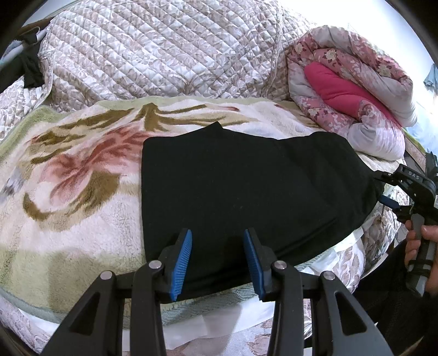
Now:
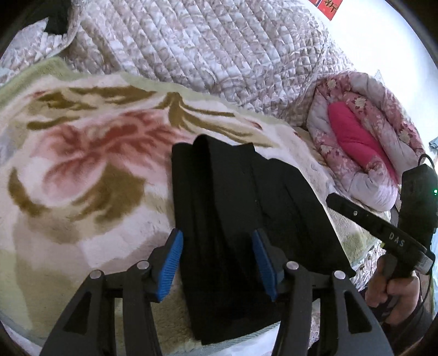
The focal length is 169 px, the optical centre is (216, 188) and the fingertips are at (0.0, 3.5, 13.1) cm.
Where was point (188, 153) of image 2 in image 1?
[154, 145]
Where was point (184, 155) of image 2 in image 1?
[149, 147]
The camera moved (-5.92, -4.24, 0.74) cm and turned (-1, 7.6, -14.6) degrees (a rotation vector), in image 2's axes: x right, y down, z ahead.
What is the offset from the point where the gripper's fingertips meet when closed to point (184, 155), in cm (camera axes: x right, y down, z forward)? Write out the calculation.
Match in image 1: (149, 147)
Lens distortion: too large to triangulate
Depth by eye ≈ 17.7 cm
Right of the camera = (x - centre x) × depth / focal length = (184 - 216) × 17.7 / 169 = -3.4 cm
Down from the camera = (y - centre y) × depth / focal length = (155 - 188) × 17.7 / 169 = -3.5 cm
Offset = (right, down, depth) - fingertips = (-3.4, -3.5, 17.7) - (0.0, 3.5, 13.1) = (-3.4, -7.0, 4.6) cm
If I closed now, would that point be between the fingertips? no
